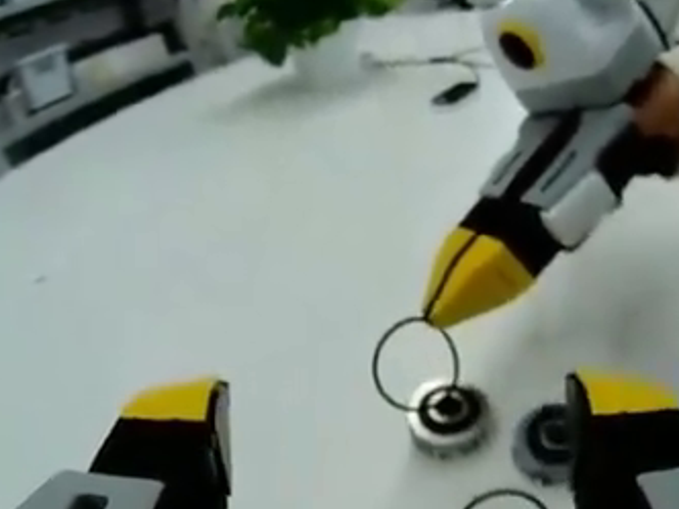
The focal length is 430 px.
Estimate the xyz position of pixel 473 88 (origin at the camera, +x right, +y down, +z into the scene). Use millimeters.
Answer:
(221, -272, 659)

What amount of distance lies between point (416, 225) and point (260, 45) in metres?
0.562

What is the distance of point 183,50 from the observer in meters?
2.286

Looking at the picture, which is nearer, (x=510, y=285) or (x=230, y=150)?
(x=510, y=285)

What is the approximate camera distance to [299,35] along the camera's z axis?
0.716 meters

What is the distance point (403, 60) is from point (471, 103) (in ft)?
1.226

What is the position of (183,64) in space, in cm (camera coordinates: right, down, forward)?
(-104.0, -117.1, 248.2)

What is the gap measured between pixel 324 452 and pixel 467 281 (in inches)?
4.78

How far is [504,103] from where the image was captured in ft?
1.931

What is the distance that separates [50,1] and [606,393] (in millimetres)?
2286

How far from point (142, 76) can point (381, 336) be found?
7.839 feet

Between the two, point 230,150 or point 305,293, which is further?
point 230,150

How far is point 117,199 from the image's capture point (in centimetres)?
53.1

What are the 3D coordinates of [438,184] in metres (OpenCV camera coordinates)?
(0.100, -0.069, 0.426)

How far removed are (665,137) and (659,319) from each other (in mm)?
132

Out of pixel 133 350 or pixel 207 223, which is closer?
pixel 133 350

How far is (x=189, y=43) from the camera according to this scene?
2160mm

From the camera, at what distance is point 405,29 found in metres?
1.305

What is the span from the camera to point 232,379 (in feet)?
0.886

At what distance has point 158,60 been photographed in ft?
7.421

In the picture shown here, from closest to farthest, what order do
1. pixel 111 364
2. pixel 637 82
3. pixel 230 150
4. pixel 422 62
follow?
pixel 637 82
pixel 111 364
pixel 230 150
pixel 422 62

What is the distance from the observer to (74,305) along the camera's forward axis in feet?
1.162

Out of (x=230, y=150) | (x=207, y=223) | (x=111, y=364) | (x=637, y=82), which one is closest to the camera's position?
(x=637, y=82)
